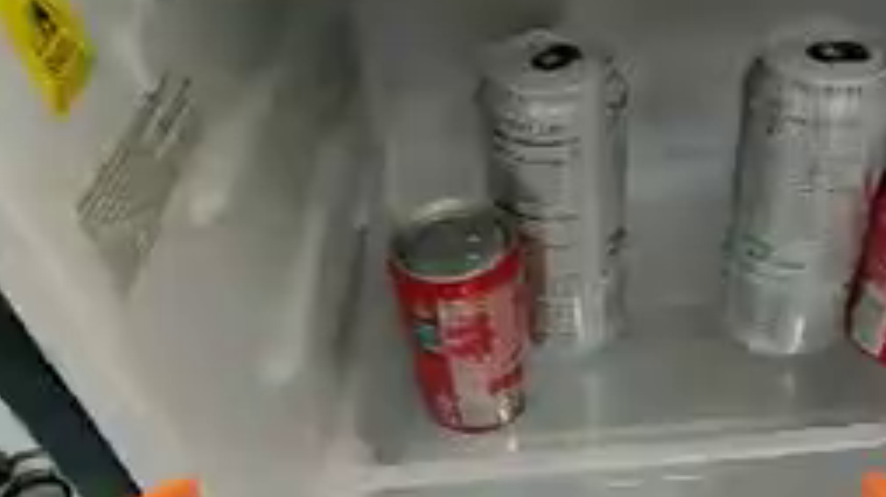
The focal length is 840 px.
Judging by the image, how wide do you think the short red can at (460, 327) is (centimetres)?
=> 5.6 cm.
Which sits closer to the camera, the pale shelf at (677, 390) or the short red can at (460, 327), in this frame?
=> The short red can.
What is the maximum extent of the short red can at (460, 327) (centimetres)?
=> 10.9 cm.
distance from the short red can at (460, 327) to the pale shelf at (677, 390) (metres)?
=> 0.129 m.
